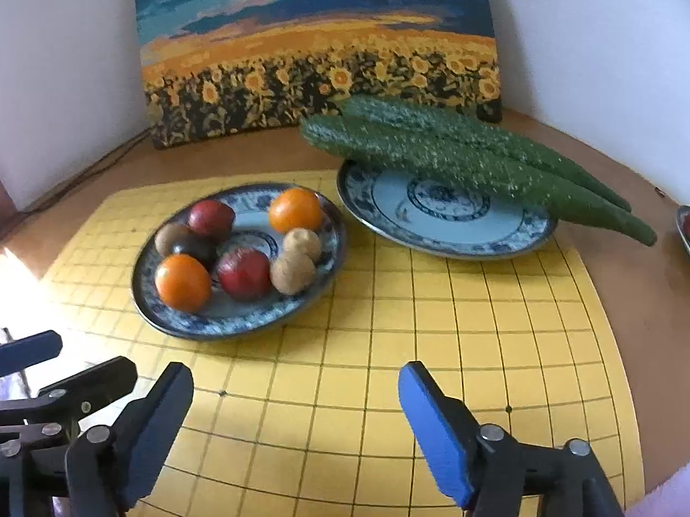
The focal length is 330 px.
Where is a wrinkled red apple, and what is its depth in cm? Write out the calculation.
Location: (243, 269)
Edge pixels: (241, 247), (245, 301)
Apparent size = sqrt((245 - 241)^2 + (301 - 247)^2) = 54 px
Physical size: about 3.0 cm
Depth = focal length * physical size / apparent size = 330 * 3.0 / 54 = 18.3 cm
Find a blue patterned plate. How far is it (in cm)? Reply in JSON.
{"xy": [225, 318], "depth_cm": 19.0}
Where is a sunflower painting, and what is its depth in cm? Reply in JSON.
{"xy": [268, 18], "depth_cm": 33.4}
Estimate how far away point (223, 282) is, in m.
0.184
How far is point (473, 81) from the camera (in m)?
0.336
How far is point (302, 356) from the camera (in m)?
0.171
